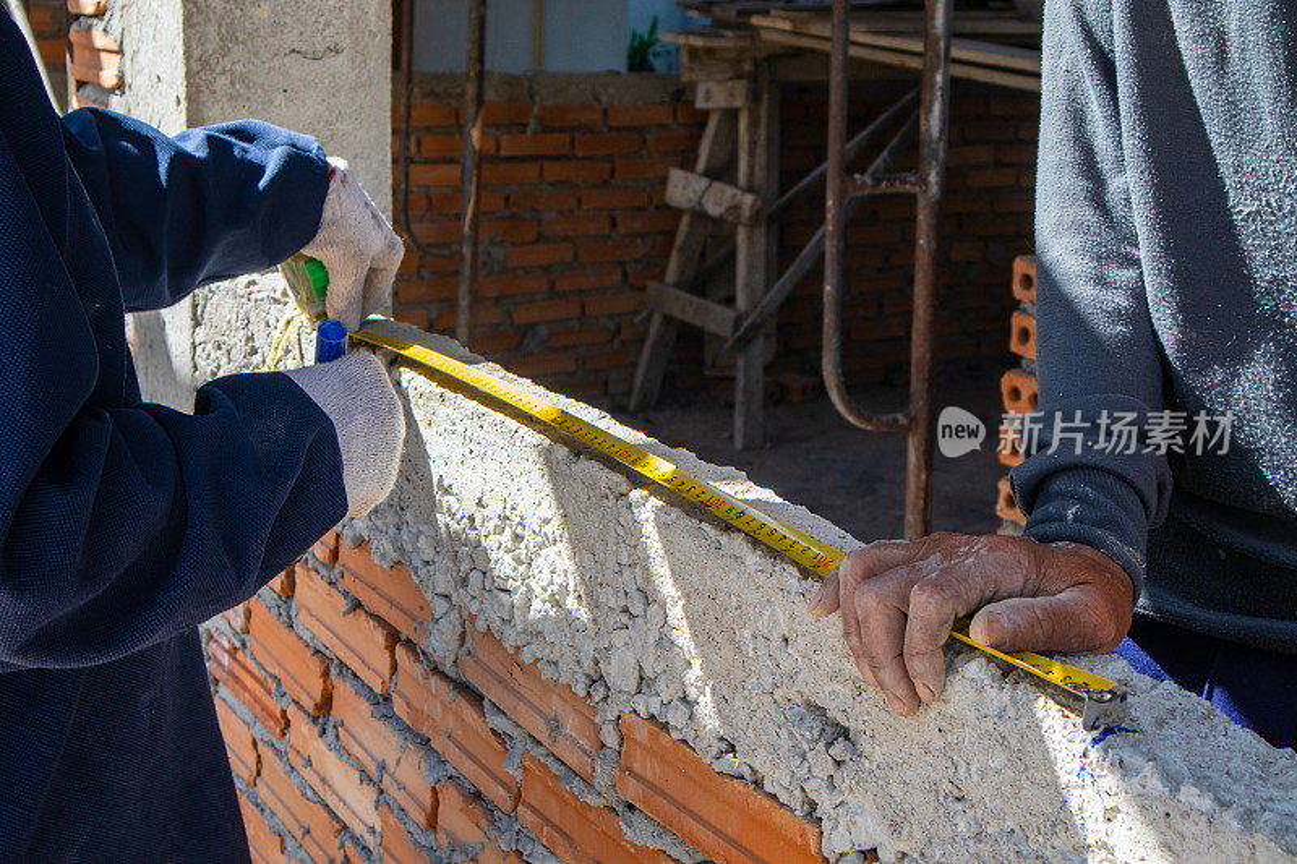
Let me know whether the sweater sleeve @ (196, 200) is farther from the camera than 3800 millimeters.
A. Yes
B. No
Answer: B
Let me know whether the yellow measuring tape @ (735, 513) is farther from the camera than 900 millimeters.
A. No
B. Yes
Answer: B
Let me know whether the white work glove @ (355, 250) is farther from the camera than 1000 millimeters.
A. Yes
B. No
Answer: A
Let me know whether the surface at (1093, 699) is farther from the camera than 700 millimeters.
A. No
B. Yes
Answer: B
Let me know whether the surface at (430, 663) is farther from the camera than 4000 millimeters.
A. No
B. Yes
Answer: A
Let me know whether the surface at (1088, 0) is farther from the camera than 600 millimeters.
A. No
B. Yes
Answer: B
